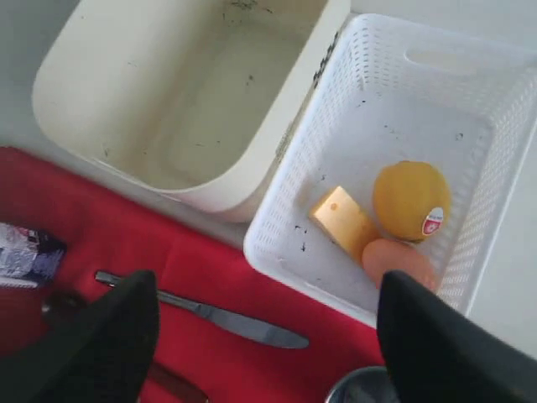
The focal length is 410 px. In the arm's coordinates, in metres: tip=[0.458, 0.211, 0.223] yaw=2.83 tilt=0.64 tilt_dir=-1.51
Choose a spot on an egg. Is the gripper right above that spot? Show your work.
Egg: at (384, 255)
Going straight down, the gripper lands at: (326, 289)
Error right in the image ≈ 0.041 m
Error up in the image ≈ 0.026 m
Image right, in the arm's axes = (cos(yaw), sin(yaw)) = (cos(2.83), sin(2.83)) = (-0.952, 0.307)
Image up, in the arm's axes = (-sin(yaw), cos(yaw)) = (-0.307, -0.952)
Move = error right · image right + error up · image up = 0.041 · (-0.952, 0.307) + 0.026 · (-0.307, -0.952) = (-0.047, -0.012) m
Target = tip + move = (0.458, 0.211) + (-0.047, -0.012) = (0.411, 0.199) m
Length of the move = √((-0.047)² + (-0.012)²) = 0.049 m
Lined up (within 0.02 m)? 0.049 ≥ 0.02, so no
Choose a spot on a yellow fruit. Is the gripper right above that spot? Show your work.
Yellow fruit: at (411, 192)
Going straight down, the gripper lands at: (326, 289)
Error right in the image ≈ 0.061 m
Error up in the image ≈ 0.071 m
Image right, in the arm's axes = (cos(yaw), sin(yaw)) = (cos(2.83), sin(2.83)) = (-0.952, 0.307)
Image up, in the arm's axes = (-sin(yaw), cos(yaw)) = (-0.307, -0.952)
Move = error right · image right + error up · image up = 0.061 · (-0.952, 0.307) + 0.071 · (-0.307, -0.952) = (-0.080, -0.049) m
Target = tip + move = (0.458, 0.211) + (-0.080, -0.049) = (0.378, 0.162) m
Length of the move = √((-0.080)² + (-0.049)²) = 0.094 m
Lined up (within 0.02 m)? 0.094 ≥ 0.02, so no
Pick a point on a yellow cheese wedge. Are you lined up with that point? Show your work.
Yellow cheese wedge: at (338, 214)
Going straight down, the gripper lands at: (326, 289)
Error right in the image ≈ 0.008 m
Error up in the image ≈ 0.058 m
Image right, in the arm's axes = (cos(yaw), sin(yaw)) = (cos(2.83), sin(2.83)) = (-0.952, 0.307)
Image up, in the arm's axes = (-sin(yaw), cos(yaw)) = (-0.307, -0.952)
Move = error right · image right + error up · image up = 0.008 · (-0.952, 0.307) + 0.058 · (-0.307, -0.952) = (-0.025, -0.053) m
Target = tip + move = (0.458, 0.211) + (-0.025, -0.053) = (0.433, 0.158) m
Length of the move = √((-0.025)² + (-0.053)²) = 0.059 m
Lined up (within 0.02 m)? 0.059 ≥ 0.02, so no
